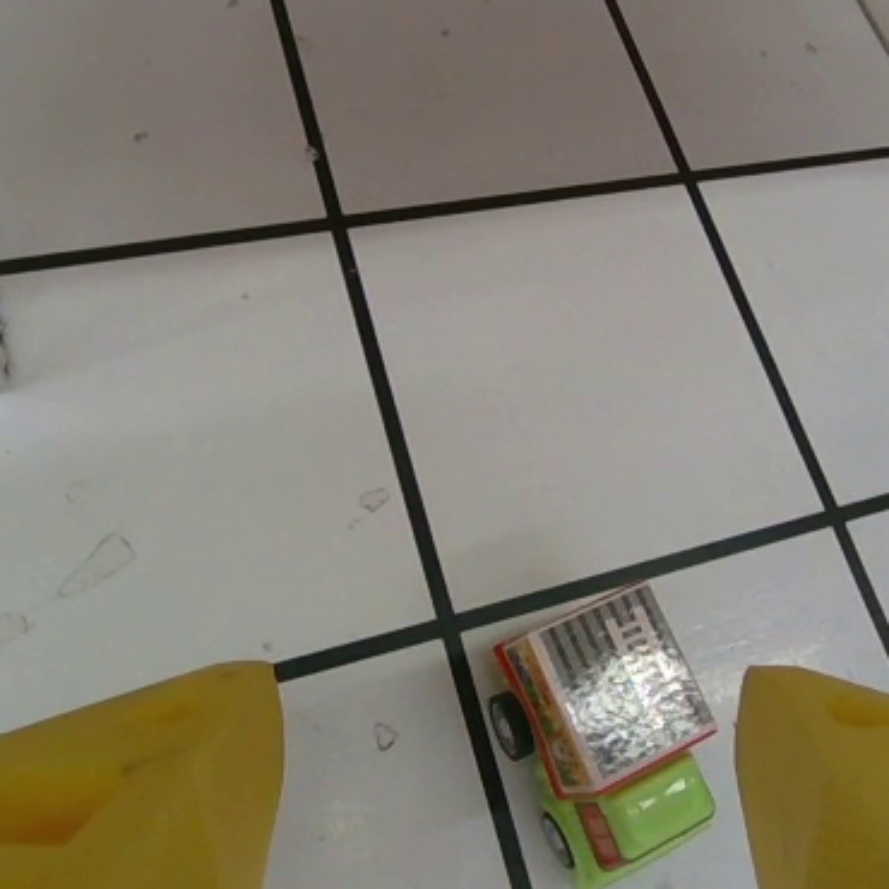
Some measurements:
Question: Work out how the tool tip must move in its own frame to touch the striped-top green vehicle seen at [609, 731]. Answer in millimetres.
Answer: right 18 mm, down 56 mm, forward 49 mm

